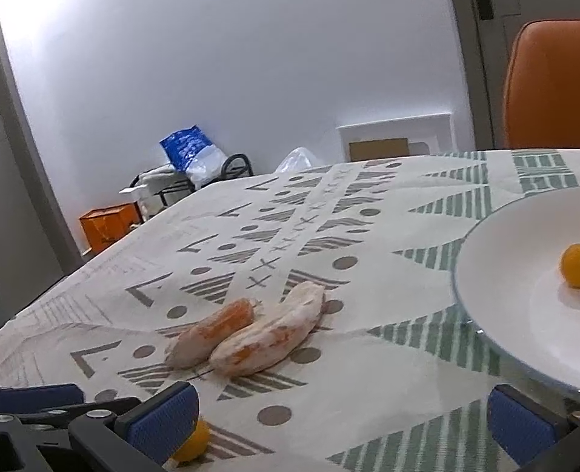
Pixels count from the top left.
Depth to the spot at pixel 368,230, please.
36.7 cm
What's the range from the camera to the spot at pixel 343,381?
22.2 cm
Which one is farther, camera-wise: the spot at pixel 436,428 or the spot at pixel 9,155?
The spot at pixel 9,155
